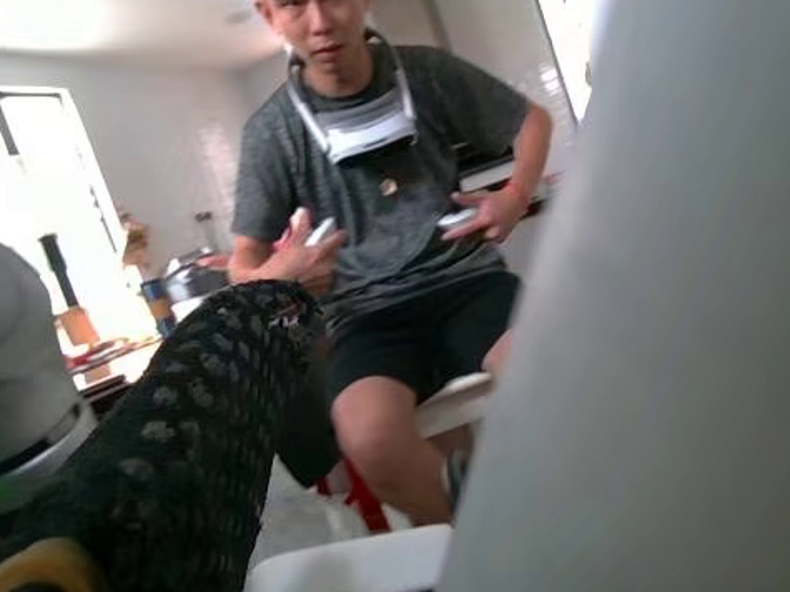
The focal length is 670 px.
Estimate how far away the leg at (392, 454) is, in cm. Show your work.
True span ≈ 9.9 cm
Edge pixels: (357, 469), (425, 441)
Apparent span = √((425 − 357)² + (469 − 441)²) = 74 px
Distance = focal length × true span / apparent span = 670 × 9.9 / 74 = 89.6 cm
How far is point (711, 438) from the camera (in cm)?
10.7
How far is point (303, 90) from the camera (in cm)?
104.7
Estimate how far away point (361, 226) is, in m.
1.080
